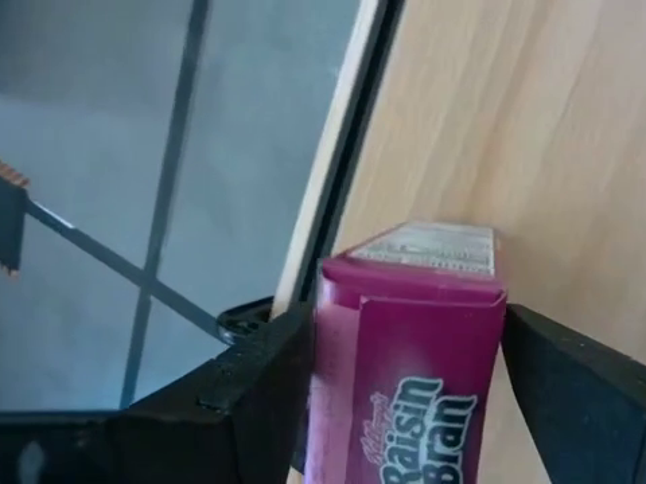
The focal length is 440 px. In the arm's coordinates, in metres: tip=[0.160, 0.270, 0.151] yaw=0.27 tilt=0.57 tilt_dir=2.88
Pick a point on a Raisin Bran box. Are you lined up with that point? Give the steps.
Raisin Bran box: pixel (407, 351)
Going straight down, the gripper lands at: (410, 322)
Error right in the picture ≈ 0.008 m
Error up in the picture ≈ -0.001 m
Picture right, in the arm's axes = (cos(yaw), sin(yaw)) = (cos(0.27), sin(0.27)) = (0.964, 0.267)
Picture up, in the arm's axes = (-sin(yaw), cos(yaw)) = (-0.267, 0.964)
Move = error right * picture right + error up * picture up = 0.008 * (0.964, 0.267) + (-0.001) * (-0.267, 0.964) = (0.008, 0.001) m
Target = tip + move = (0.160, 0.270) + (0.008, 0.001) = (0.168, 0.271) m
Distance to move = sqrt(0.008^2 + 0.001^2) = 0.008 m
Lined up (within 0.02 m)? 0.008 < 0.02, so yes
